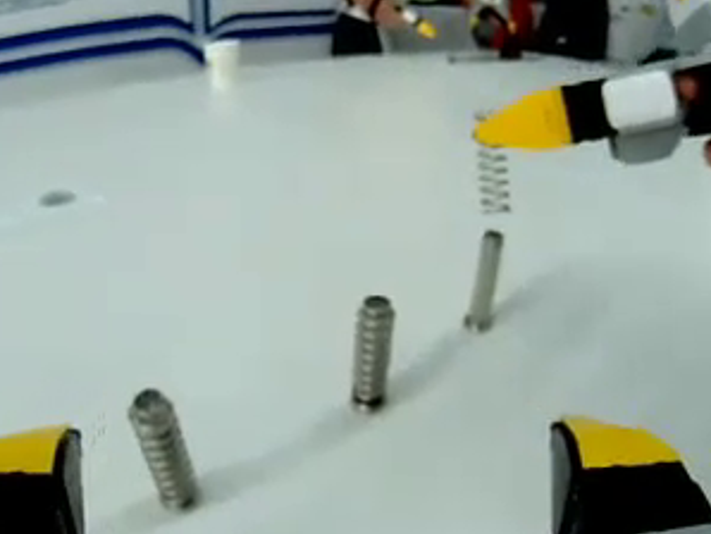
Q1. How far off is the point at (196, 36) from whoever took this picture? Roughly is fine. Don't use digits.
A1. Seven feet

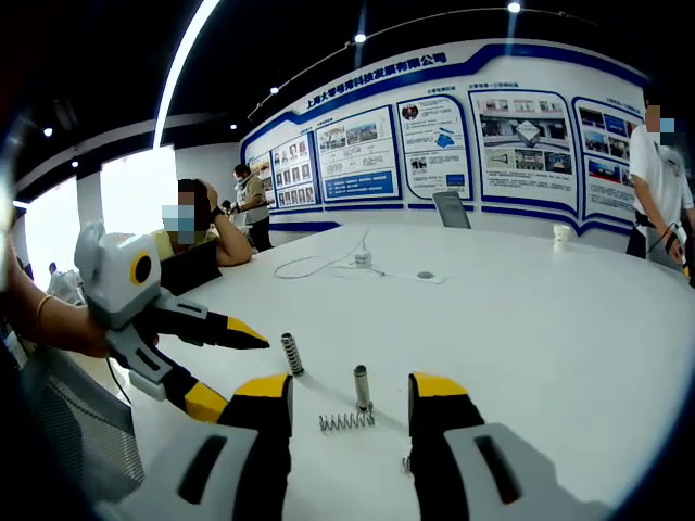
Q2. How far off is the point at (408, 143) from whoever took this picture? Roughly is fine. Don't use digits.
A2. Seven feet

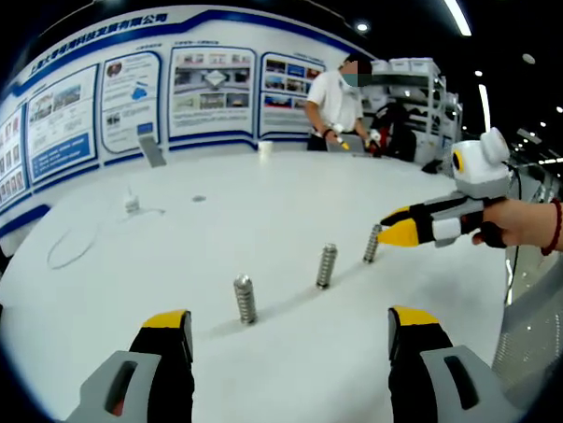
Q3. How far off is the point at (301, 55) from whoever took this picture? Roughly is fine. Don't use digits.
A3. Six feet

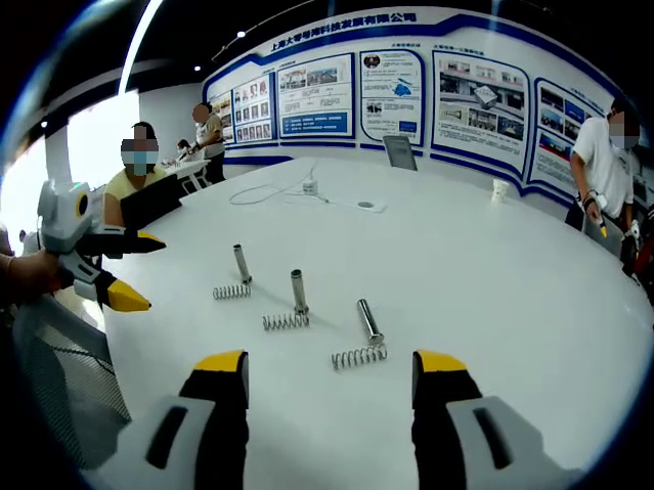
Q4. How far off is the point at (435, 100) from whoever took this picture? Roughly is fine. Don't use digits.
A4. Five feet

